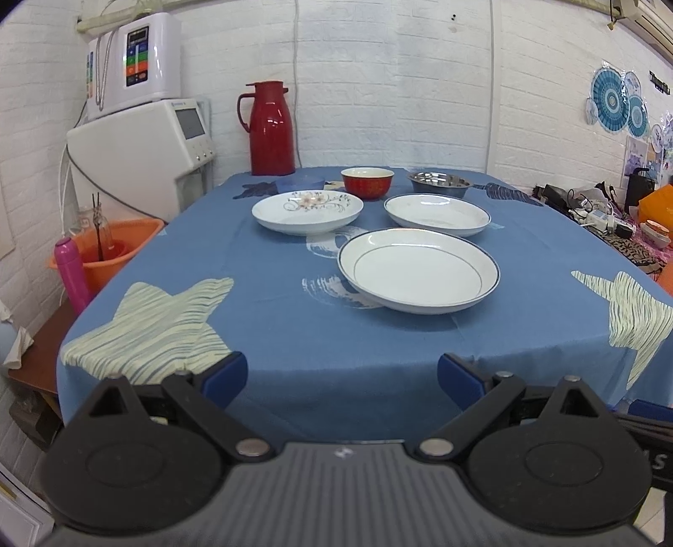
Given point (94, 151) and point (141, 286), return the one closer to the camera. Format: JSON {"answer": "point (141, 286)"}
For point (170, 36) and point (391, 111), whose distance to the camera is larger? Format: JSON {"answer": "point (391, 111)"}
At what distance from the camera does point (134, 336) appear (cm)? Format: JSON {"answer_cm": 25.7}
Along the viewing direction, how far away is point (262, 189) (cm)? Format: JSON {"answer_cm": 72.8}
What's the z-distance of point (152, 184) from the camera (cm)? Format: JSON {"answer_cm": 73.8}
how far point (94, 151) from point (170, 36)
(Unit: cm) Format: JSON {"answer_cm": 40.5}
